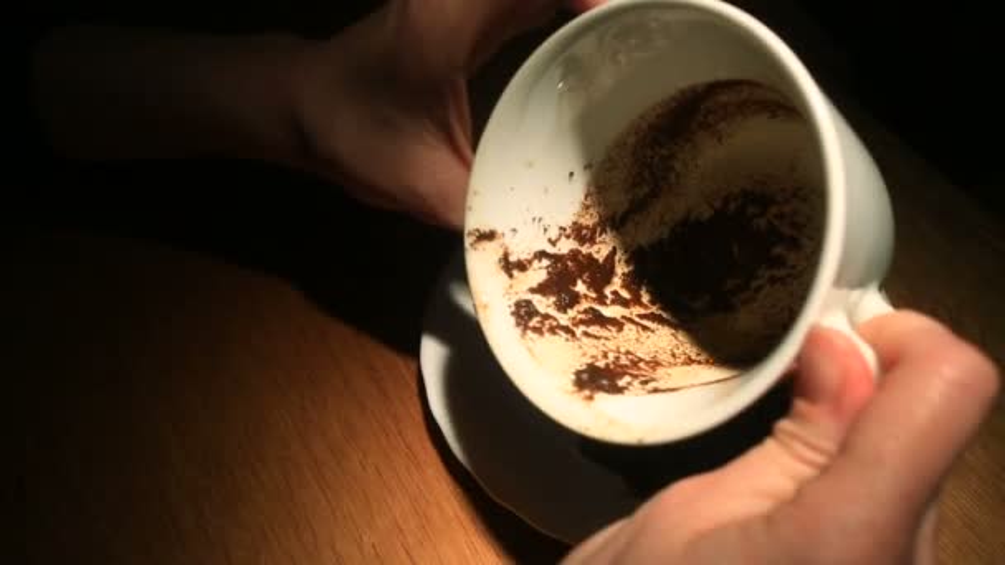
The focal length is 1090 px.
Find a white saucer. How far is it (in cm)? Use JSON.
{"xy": [542, 445], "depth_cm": 30.9}
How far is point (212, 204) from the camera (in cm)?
36.7
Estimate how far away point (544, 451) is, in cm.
30.8
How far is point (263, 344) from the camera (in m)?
0.347
